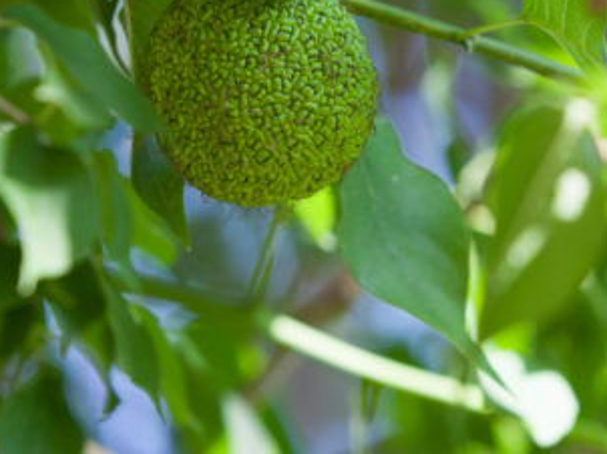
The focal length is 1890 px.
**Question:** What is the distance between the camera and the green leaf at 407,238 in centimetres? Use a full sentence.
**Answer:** Judging by eye, the green leaf at 407,238 is 85.6 cm from the camera.

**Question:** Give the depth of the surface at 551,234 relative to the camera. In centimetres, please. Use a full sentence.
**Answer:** Seen from the camera, the surface at 551,234 lies at a depth of 69.0 cm.

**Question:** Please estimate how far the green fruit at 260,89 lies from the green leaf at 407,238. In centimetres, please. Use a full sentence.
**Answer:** The green fruit at 260,89 and the green leaf at 407,238 are 10.1 cm apart.

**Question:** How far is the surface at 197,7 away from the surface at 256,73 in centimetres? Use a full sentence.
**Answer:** Between the surface at 197,7 and the surface at 256,73, the distance is 4.0 cm.

